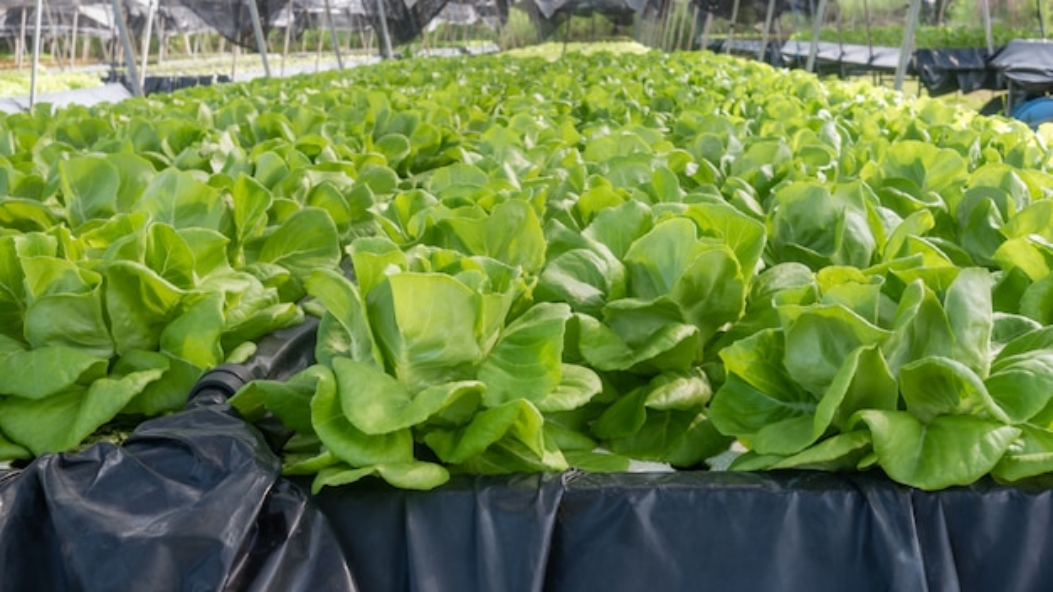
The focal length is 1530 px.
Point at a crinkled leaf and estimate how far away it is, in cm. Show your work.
Pixel: (937, 448)
Edges: (873, 444), (1006, 449)
Span in pixels = sqrt((1006 - 873)^2 + (449 - 444)^2) = 133 px
True span ≈ 9.5 cm
Depth = focal length * true span / span in pixels = 1530 * 9.5 / 133 = 109.3 cm
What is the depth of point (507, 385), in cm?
110.3
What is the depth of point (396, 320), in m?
1.100
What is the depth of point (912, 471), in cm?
109.5
